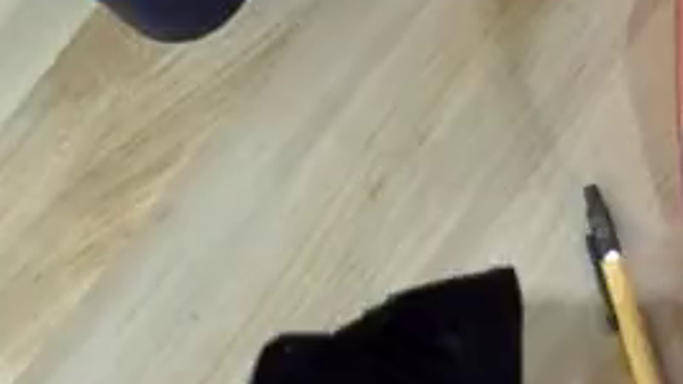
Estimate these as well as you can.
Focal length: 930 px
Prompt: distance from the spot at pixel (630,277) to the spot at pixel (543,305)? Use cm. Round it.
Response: approx. 4 cm

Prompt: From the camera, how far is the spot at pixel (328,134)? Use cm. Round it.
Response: approx. 44 cm

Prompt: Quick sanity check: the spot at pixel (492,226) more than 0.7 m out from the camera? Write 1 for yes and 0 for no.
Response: 0

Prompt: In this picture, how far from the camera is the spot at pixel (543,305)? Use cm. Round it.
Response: approx. 40 cm

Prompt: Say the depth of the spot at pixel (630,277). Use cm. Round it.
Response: approx. 39 cm

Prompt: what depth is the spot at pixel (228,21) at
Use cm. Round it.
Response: approx. 47 cm

